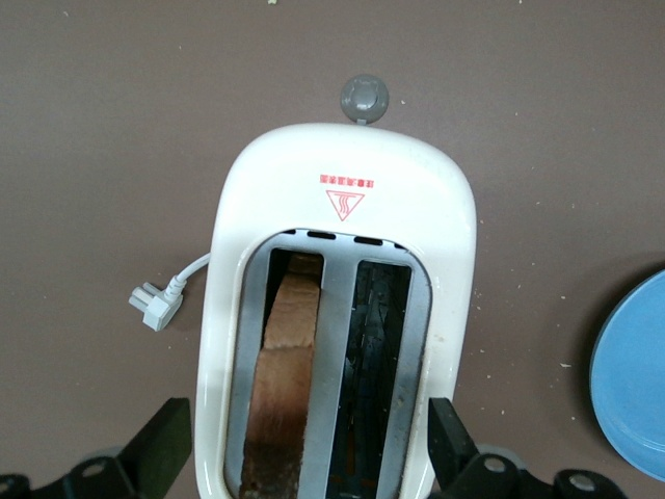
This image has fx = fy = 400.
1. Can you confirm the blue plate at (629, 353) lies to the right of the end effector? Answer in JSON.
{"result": true}
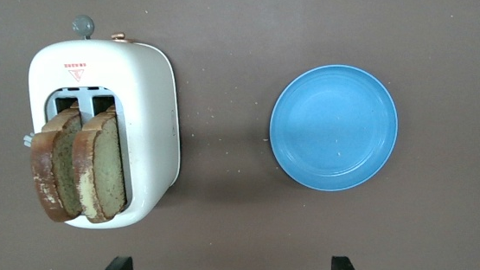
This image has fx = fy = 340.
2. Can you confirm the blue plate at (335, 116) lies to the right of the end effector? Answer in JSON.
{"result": true}
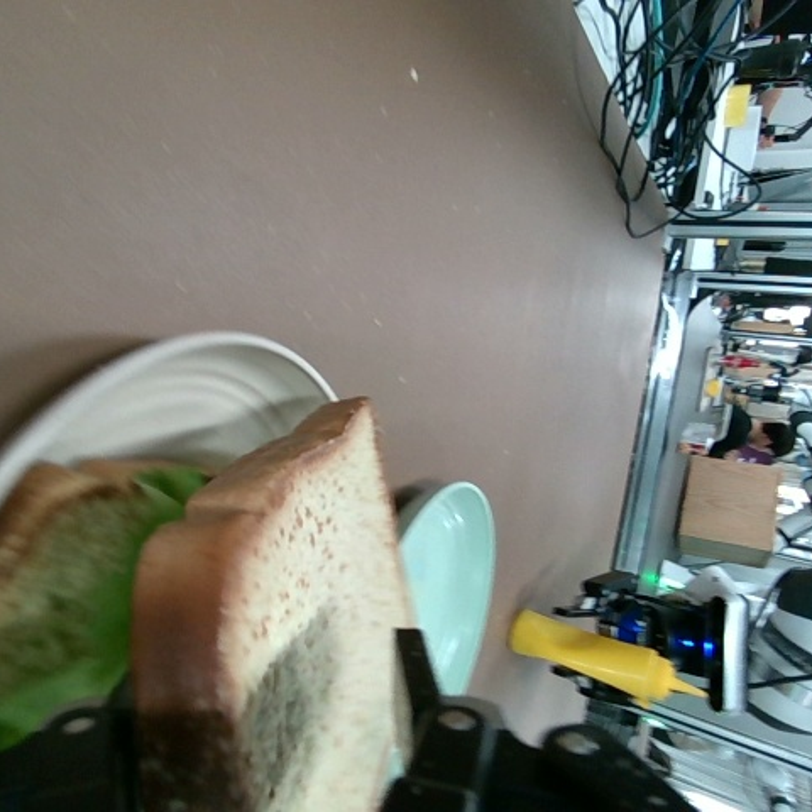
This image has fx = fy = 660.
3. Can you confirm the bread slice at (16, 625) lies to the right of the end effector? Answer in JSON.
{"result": false}
